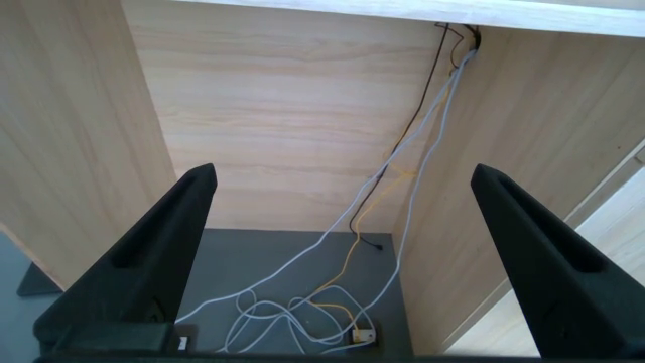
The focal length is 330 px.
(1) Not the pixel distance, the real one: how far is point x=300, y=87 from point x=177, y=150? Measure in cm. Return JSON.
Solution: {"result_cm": 40.2}
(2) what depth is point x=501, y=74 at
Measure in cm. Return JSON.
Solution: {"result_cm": 64.4}
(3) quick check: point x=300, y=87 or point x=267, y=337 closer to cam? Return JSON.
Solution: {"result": "point x=300, y=87"}
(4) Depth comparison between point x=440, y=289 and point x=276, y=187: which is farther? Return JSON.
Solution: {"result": "point x=276, y=187"}
